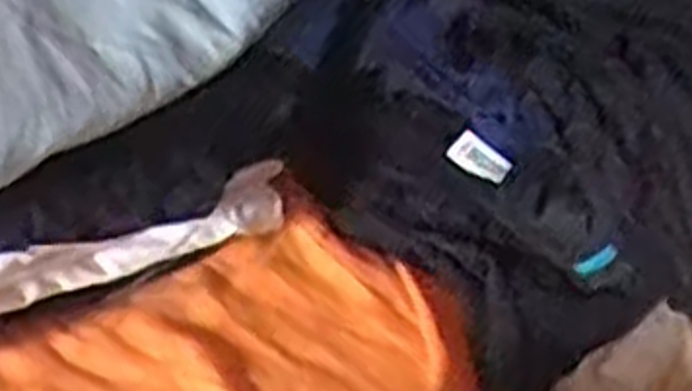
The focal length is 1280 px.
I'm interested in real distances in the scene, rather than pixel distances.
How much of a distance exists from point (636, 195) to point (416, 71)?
12.1 cm

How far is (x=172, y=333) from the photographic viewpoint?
604 millimetres

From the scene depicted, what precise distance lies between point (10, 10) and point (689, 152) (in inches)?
12.27

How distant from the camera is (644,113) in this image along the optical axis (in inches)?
22.96

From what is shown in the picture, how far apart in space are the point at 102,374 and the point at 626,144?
260 millimetres

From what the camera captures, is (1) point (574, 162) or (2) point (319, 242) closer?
(1) point (574, 162)

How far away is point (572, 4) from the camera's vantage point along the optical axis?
0.580 metres

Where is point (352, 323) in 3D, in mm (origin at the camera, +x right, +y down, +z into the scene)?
(3, 62, 626)

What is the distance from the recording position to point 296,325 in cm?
62.7

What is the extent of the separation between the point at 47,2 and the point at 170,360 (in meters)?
0.176

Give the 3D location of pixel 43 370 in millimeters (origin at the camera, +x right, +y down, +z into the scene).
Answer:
(-138, 81, 581)

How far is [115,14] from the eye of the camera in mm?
590

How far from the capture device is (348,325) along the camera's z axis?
2.048 feet

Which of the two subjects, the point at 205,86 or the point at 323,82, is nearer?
the point at 205,86

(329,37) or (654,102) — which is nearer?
(654,102)

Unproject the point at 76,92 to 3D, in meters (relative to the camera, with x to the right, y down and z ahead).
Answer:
(-0.116, -0.044, 0.544)

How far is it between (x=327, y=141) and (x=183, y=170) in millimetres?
110

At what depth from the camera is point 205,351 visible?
0.596 meters

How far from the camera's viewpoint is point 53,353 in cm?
59.3

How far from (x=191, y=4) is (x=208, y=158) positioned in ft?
0.240

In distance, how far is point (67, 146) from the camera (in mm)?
538
